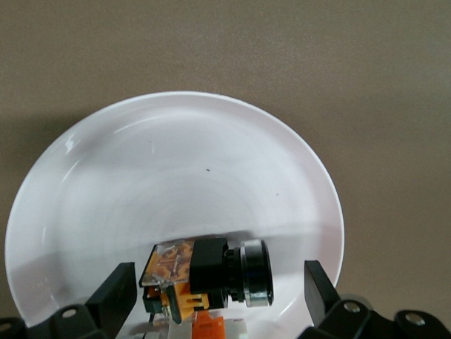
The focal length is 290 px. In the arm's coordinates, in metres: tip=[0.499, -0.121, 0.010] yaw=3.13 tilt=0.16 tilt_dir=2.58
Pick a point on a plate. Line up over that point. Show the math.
Plate: pixel (158, 168)
Where the gripper would land: (219, 266)
Offset right in the image ≈ -0.032 m
Offset up in the image ≈ 0.056 m
Image right, in the arm's axes = (cos(yaw), sin(yaw)) = (cos(3.13), sin(3.13)) = (-1.000, 0.012)
Image up, in the arm's axes = (-sin(yaw), cos(yaw)) = (-0.012, -1.000)
Move = offset right × image right + offset up × image up = -0.032 × (-1.000, 0.012) + 0.056 × (-0.012, -1.000) = (0.031, -0.056) m
New position = tip + move = (0.499, -0.121) + (0.031, -0.056) = (0.530, -0.177) m
Length of the move = √(0.031² + (-0.056)²) = 0.064 m
Lined up before the move (within 0.02 m)? 0.064 ≥ 0.02, so no
